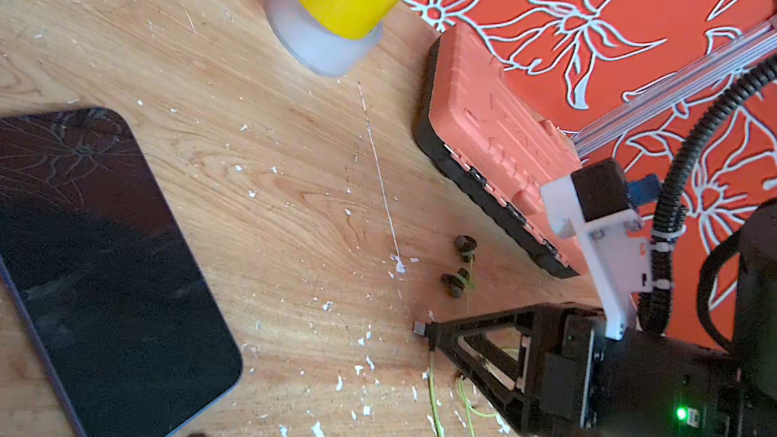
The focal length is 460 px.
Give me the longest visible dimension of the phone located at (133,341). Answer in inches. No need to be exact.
6
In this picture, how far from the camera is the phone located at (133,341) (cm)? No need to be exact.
20
